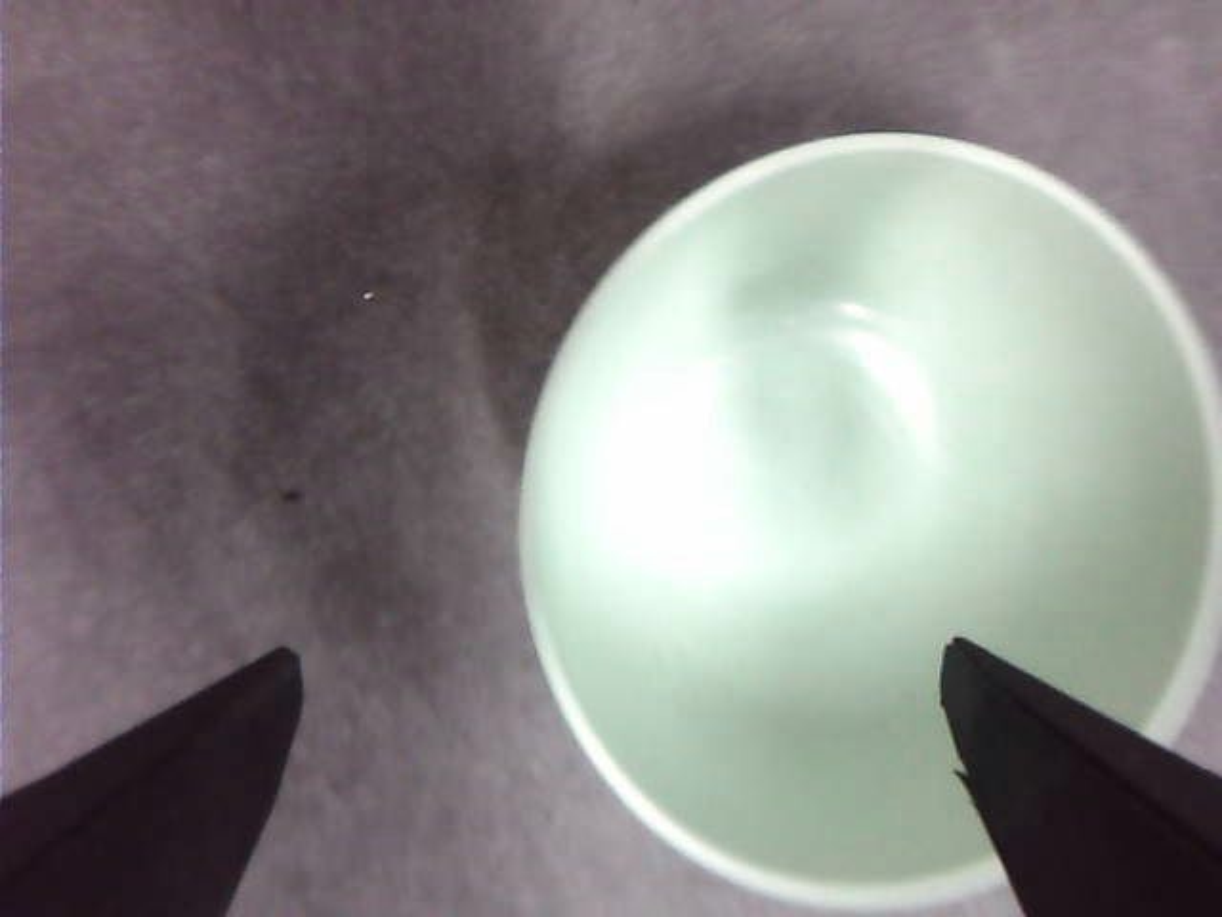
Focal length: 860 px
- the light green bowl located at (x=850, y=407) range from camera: 209 millimetres.
